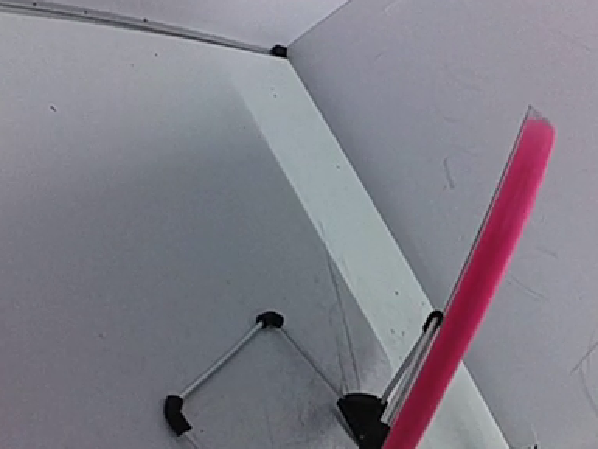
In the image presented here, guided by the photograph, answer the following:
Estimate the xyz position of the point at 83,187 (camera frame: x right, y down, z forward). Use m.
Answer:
(-0.149, -0.027, 0.346)

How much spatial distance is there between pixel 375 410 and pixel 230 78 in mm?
396

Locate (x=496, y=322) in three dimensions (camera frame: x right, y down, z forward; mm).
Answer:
(283, 140, 715)

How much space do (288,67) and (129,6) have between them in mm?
299

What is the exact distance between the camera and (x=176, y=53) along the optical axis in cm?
53.0

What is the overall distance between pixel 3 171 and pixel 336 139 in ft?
1.832

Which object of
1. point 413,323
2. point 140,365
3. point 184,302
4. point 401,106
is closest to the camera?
point 140,365

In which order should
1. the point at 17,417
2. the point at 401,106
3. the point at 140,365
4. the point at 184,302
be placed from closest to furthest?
the point at 17,417, the point at 140,365, the point at 184,302, the point at 401,106

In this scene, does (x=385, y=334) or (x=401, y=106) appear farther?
(x=401, y=106)

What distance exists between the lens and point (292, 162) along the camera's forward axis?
0.612 m

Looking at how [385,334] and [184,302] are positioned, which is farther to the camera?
[385,334]

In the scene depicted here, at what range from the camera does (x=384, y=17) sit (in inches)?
28.97

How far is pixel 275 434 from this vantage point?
14.58 inches

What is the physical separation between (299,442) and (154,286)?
16.1 centimetres

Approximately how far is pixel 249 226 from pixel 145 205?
11.9 centimetres

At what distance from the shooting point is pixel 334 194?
65.8 centimetres

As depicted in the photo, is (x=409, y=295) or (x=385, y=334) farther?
(x=409, y=295)

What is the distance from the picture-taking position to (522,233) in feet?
2.248

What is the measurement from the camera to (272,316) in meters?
0.434

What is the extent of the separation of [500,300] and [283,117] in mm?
395

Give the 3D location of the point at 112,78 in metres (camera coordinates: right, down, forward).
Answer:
(-0.162, -0.126, 0.429)

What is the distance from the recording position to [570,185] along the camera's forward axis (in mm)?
647

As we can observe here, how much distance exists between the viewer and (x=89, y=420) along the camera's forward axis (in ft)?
0.863
